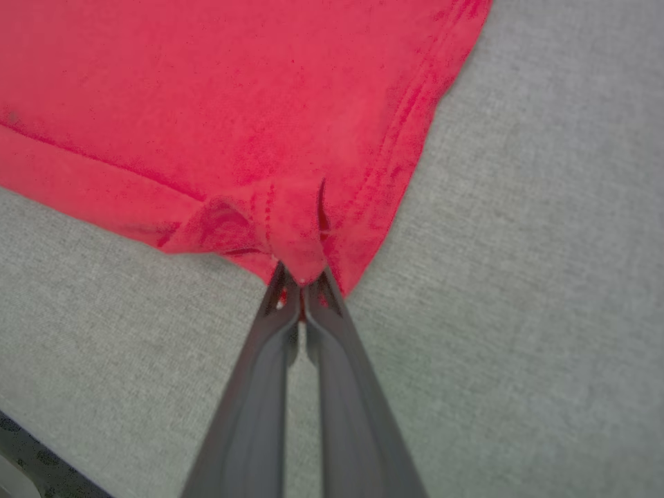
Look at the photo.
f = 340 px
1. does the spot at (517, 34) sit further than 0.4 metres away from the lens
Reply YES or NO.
NO.
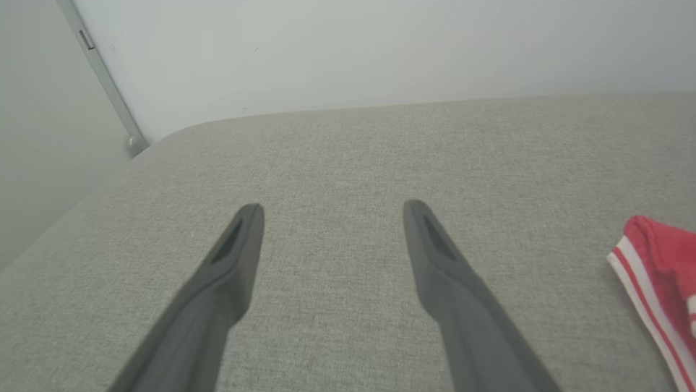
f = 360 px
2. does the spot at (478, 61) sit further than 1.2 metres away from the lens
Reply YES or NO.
NO.
